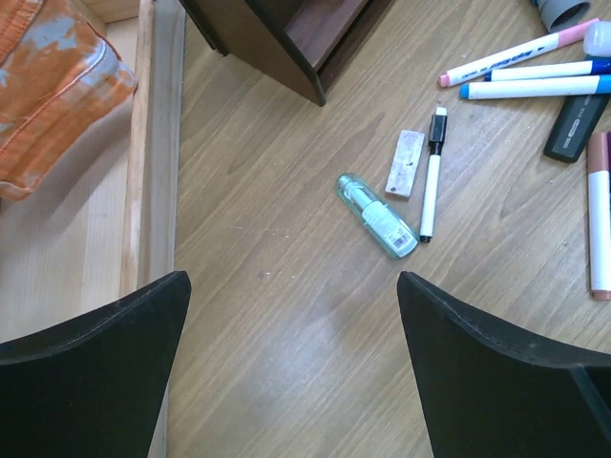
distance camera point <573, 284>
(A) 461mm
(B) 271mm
(B) 271mm
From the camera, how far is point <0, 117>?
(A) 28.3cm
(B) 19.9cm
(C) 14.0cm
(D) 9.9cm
(A) 28.3cm
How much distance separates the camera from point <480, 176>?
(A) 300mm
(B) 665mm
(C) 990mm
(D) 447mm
(A) 300mm
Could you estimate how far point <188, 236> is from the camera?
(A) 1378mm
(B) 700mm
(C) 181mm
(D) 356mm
(D) 356mm
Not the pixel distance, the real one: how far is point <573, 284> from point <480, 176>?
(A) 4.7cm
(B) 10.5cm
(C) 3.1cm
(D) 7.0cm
(B) 10.5cm
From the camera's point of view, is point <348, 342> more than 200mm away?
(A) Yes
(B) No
(A) Yes
